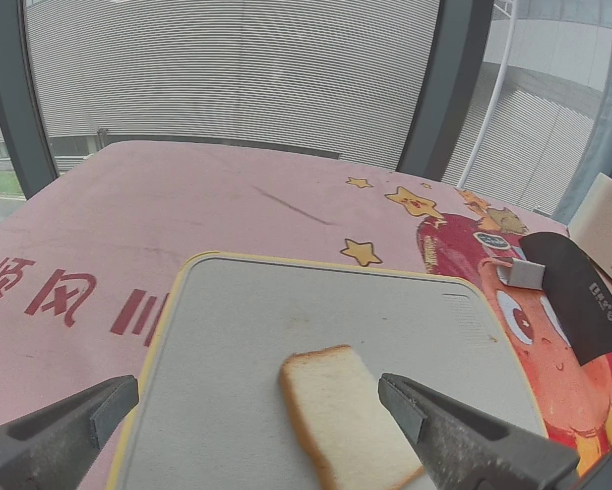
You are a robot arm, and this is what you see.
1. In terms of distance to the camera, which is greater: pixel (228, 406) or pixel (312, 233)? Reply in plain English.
Pixel (312, 233) is more distant.
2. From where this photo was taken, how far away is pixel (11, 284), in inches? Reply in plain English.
It's about 4.7 in away.
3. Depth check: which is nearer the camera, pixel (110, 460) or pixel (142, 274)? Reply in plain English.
The closer one is pixel (110, 460).
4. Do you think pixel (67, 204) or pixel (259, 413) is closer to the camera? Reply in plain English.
Pixel (259, 413) is the nearer one.
